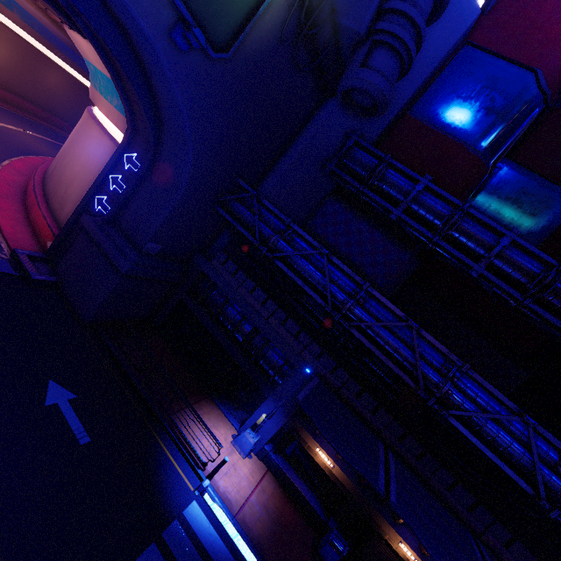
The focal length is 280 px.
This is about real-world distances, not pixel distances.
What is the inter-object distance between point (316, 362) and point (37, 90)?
5098 cm

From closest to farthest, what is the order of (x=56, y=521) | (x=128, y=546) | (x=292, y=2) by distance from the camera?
(x=56, y=521) < (x=128, y=546) < (x=292, y=2)

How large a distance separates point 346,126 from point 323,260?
8931 millimetres

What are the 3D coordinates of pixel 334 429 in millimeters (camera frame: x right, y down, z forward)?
(1997, 5504, 10391)

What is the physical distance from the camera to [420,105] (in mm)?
18297

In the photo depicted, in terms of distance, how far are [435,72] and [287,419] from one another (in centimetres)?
2273

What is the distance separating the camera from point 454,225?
15.0 metres

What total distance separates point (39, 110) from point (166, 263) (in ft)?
137

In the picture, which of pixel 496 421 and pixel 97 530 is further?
pixel 496 421

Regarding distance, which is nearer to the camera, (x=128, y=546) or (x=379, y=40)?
(x=128, y=546)

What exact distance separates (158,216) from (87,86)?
1769 inches

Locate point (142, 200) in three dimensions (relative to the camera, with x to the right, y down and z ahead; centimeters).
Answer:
(-712, -414, 1447)

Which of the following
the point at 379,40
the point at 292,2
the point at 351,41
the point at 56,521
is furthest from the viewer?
the point at 351,41

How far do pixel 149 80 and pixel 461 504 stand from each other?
22.0 m

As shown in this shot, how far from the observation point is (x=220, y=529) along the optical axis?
35.2 feet

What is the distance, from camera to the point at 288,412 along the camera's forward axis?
14562mm

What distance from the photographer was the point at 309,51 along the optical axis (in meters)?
13.1

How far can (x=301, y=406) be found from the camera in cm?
1018

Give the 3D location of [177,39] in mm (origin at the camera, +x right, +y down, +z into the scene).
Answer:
(-3270, -7668, 8906)

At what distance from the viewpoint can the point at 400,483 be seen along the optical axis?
409 inches

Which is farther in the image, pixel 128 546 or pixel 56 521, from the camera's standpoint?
pixel 128 546

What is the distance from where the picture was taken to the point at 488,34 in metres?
17.2

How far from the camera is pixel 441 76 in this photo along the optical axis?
59.3 ft
